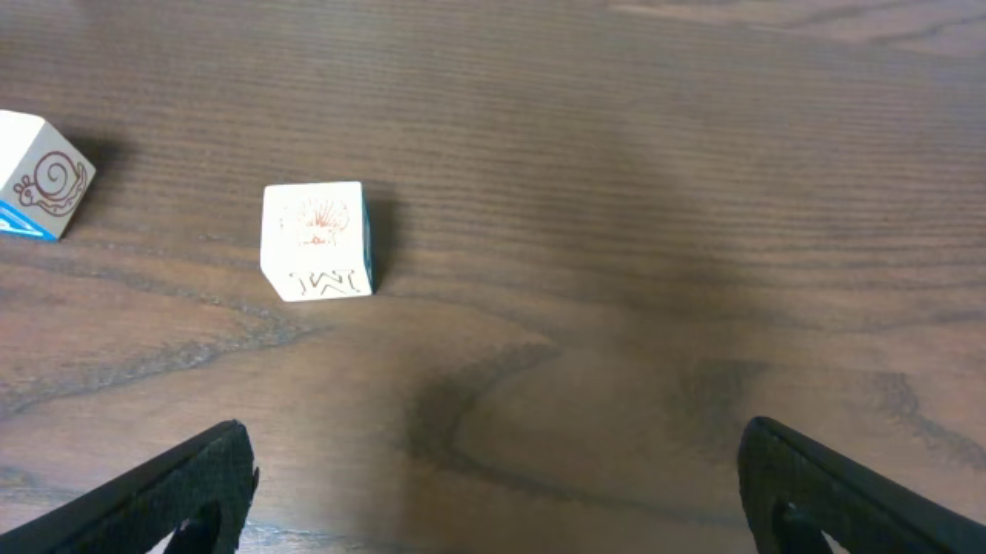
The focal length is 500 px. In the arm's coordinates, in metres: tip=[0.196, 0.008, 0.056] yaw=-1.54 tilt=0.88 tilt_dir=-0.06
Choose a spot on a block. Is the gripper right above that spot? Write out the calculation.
Block: at (46, 171)
Going straight down, the gripper lands at: (466, 480)
Gap right in the picture ≈ -0.139 m
Gap up in the picture ≈ 0.088 m
Picture right, in the arm's axes = (cos(yaw), sin(yaw)) = (cos(-1.54), sin(-1.54)) = (0.031, -1.000)
Picture up, in the arm's axes = (-sin(yaw), cos(yaw)) = (1.000, 0.031)
Move = gap right × picture right + gap up × picture up = -0.139 × (0.031, -1.000) + 0.088 × (1.000, 0.031) = (0.084, 0.142) m
Target = tip + move = (0.196, 0.008) + (0.084, 0.142) = (0.280, 0.150) m
Distance to move = √(0.084² + 0.142²) = 0.165 m
Lined up (within 0.02 m)? 0.165 ≥ 0.02, so no
